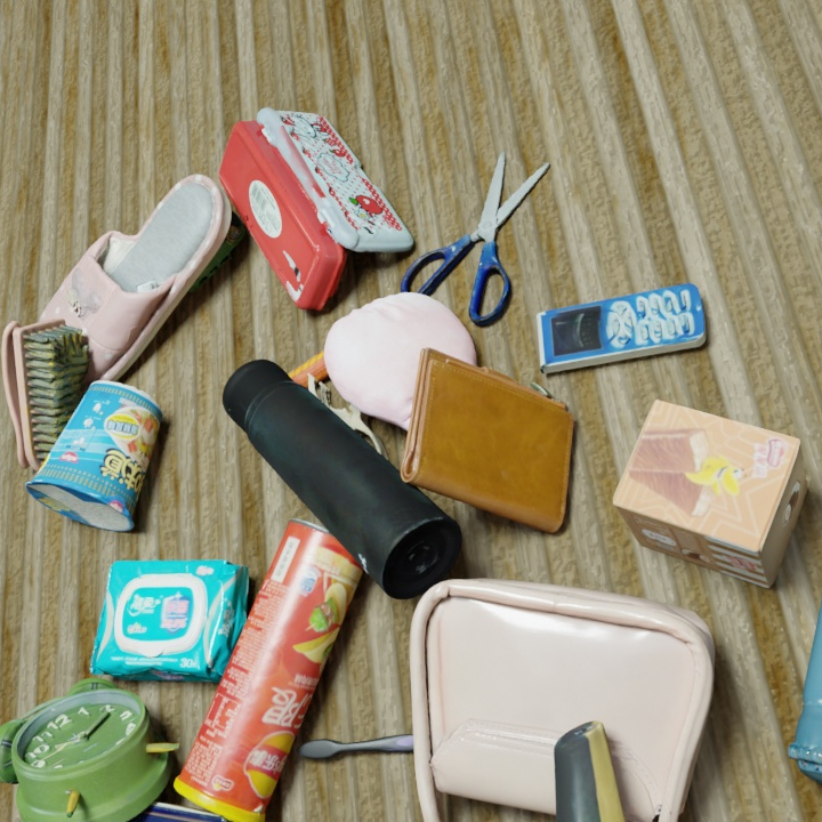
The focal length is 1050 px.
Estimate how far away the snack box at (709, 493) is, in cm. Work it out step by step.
Edges: (627, 462), (798, 518)
True span parallel to the image plane ≈ 11.8 cm
Span in the image = sqrt((798 - 627)^2 + (518 - 462)^2) = 180 px
Distance from the camera = focal length * true span / span in the image = 1050 * 11.8 / 180 = 68.8 cm
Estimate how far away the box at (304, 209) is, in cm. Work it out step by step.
Edges: (233, 126), (339, 282)
True span parallel to the image plane ≈ 17.3 cm
Span in the image = sqrt((339 - 233)^2 + (282 - 126)^2) = 189 px
Distance from the camera = focal length * true span / span in the image = 1050 * 17.3 / 189 = 96.1 cm
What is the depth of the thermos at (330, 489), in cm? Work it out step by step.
Edges: (234, 371), (443, 579)
True span parallel to the image plane ≈ 22.3 cm
Span in the image = sqrt((443 - 234)^2 + (579 - 371)^2) = 295 px
Distance from the camera = focal length * true span / span in the image = 1050 * 22.3 / 295 = 79.4 cm
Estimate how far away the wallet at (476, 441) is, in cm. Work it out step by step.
Edges: (410, 413), (571, 470)
True span parallel to the image plane ≈ 12.3 cm
Span in the image = sqrt((571 - 410)^2 + (470 - 413)^2) = 171 px
Distance from the camera = focal length * true span / span in the image = 1050 * 12.3 / 171 = 75.5 cm
